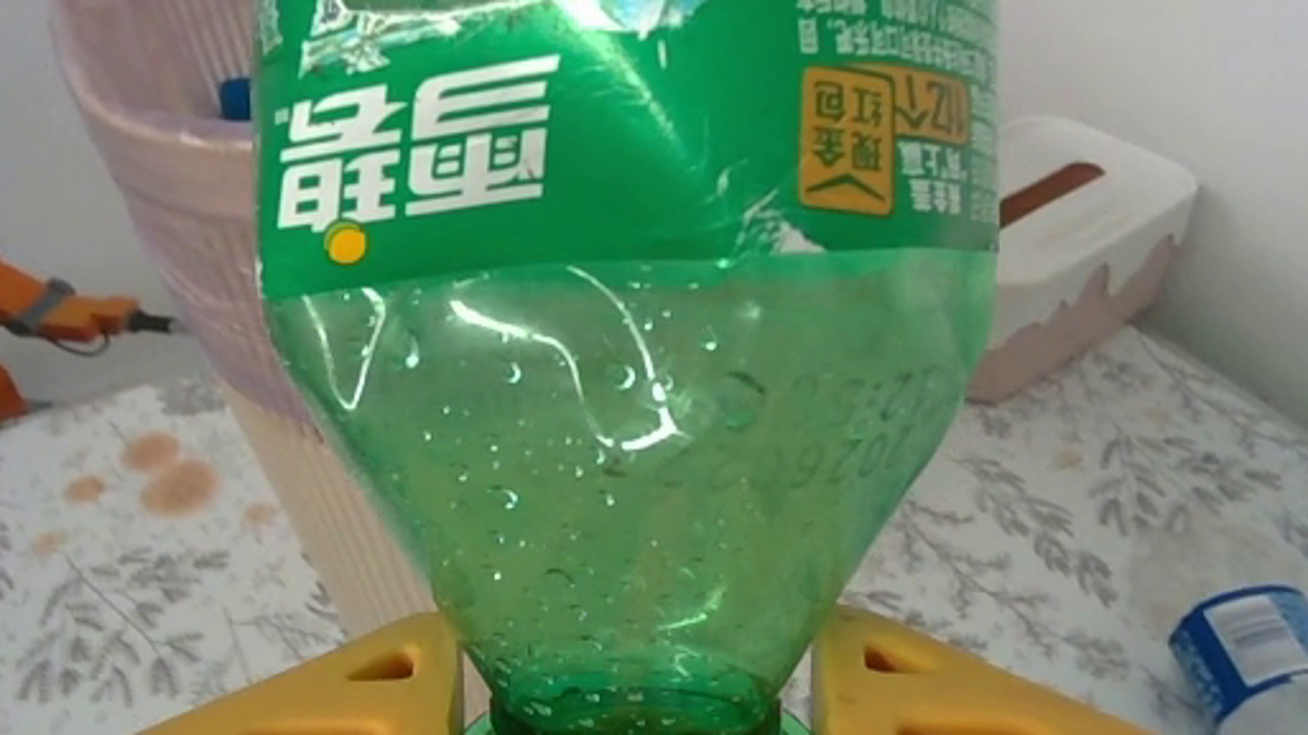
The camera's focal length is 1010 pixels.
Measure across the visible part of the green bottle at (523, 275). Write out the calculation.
Physical span ≈ 5.6 cm
Endpoints: (263, 275), (993, 275)
Span in the image = 993 − 263 = 730 px
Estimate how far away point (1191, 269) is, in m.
0.63
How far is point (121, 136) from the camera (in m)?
0.23
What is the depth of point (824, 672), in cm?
7.9
